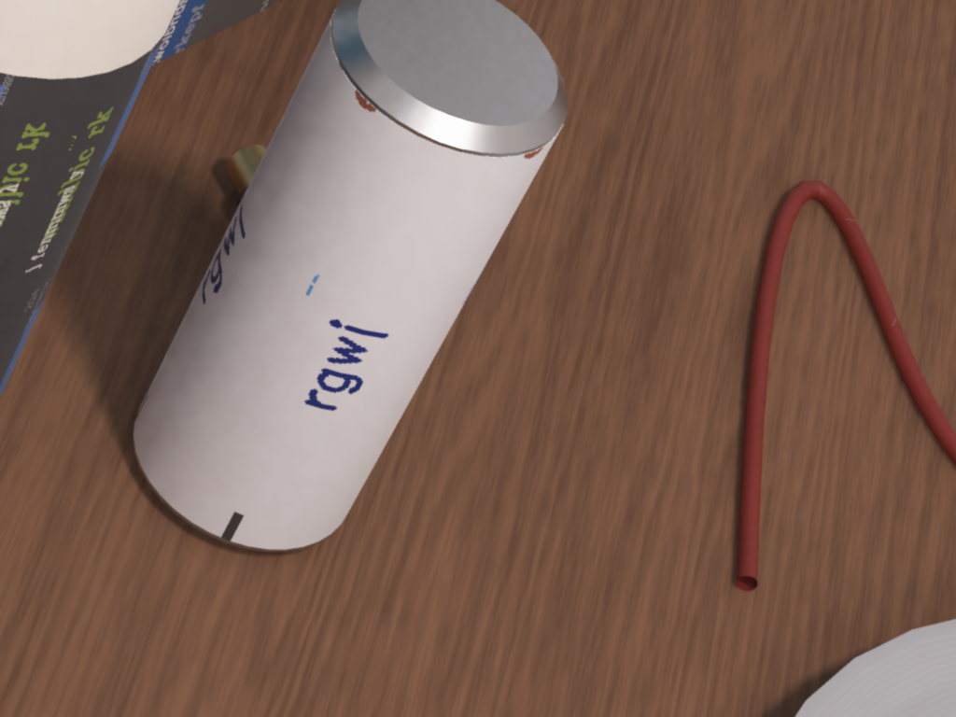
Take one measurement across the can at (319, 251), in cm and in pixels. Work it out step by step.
Real span: about 5.3 cm
Opposite edges: (236, 210), (455, 320)
Span in pixels = sqrt((455 - 236)^2 + (320 - 210)^2) = 245 px
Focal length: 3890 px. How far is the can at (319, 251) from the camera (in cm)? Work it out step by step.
Distance = focal length * real span / span in pixels = 3890 * 5.3 / 245 = 84.2 cm
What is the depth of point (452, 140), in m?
0.790
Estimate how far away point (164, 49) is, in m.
0.982
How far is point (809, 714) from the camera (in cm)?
87.8
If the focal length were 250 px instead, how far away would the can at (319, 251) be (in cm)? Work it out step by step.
Distance = focal length * real span / span in pixels = 250 * 5.3 / 245 = 5.4 cm
